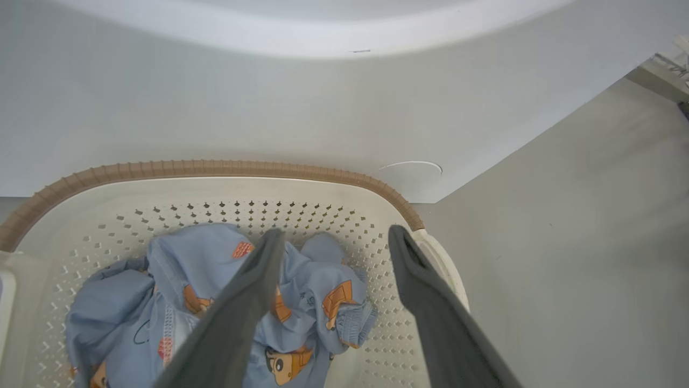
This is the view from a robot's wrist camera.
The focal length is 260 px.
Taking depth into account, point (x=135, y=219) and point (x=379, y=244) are 0.211 metres apart.
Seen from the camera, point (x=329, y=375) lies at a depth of 0.263 metres.
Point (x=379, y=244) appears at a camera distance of 0.268 metres.
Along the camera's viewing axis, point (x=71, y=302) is 0.177 metres out.
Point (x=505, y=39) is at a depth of 0.153 metres.
